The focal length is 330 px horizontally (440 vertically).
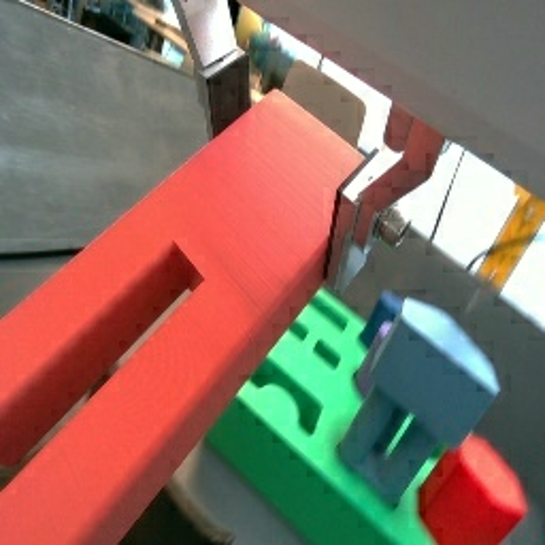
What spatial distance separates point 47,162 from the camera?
1.133ft

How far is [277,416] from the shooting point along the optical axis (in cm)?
25.4

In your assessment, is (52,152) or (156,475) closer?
(156,475)

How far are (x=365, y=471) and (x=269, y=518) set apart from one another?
7.7 cm

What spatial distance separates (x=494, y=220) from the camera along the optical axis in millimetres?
2236

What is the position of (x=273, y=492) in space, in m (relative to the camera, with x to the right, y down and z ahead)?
(0.006, 0.128, 0.255)

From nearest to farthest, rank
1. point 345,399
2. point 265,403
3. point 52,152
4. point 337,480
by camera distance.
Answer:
point 337,480 < point 265,403 < point 345,399 < point 52,152

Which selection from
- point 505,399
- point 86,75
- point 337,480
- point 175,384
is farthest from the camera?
point 505,399

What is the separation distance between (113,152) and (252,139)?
1.074ft

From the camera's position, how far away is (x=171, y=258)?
12.4 cm

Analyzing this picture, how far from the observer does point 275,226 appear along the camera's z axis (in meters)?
0.123

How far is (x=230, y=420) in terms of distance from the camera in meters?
0.258

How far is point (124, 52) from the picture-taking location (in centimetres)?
44.2

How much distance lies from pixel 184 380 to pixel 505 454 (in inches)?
19.65

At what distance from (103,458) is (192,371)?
1.19 inches

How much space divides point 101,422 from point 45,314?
0.126 ft

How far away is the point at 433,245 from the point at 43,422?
19.92 inches

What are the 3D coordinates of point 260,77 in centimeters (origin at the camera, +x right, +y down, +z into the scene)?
(-5.4, -144.9, 327.9)

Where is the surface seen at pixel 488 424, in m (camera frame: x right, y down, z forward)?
(0.300, 0.154, 0.444)

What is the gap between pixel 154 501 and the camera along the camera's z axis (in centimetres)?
17.6

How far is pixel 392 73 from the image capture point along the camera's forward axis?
0.236 ft

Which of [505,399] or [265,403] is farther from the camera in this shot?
[505,399]

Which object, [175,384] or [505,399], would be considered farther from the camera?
[505,399]
